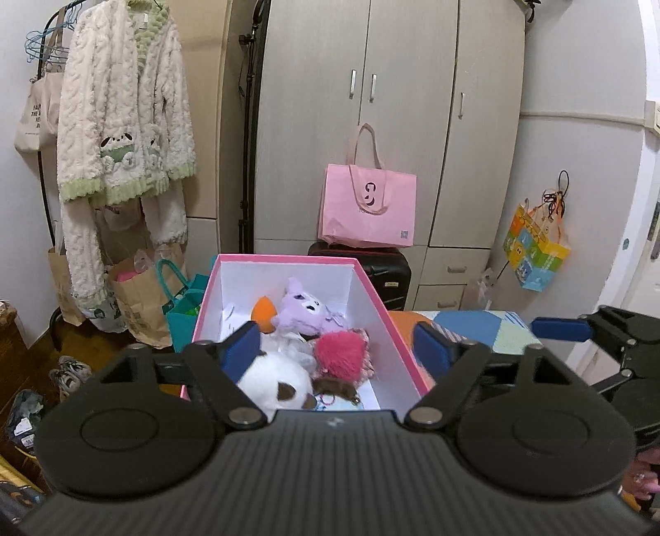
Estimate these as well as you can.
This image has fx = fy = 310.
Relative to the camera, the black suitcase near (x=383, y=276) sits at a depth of 101 centimeters.
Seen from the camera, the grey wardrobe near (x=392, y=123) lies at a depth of 102 centimeters.
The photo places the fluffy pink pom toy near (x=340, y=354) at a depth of 34 centimeters.
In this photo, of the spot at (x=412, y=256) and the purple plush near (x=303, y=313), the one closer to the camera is the purple plush near (x=303, y=313).
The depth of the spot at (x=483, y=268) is 135 centimeters.
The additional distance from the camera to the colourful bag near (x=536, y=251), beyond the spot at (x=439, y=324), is 35 centimeters.
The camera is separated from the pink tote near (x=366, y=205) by 102 centimeters.
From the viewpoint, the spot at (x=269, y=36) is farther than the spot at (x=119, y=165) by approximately 16 centimeters.
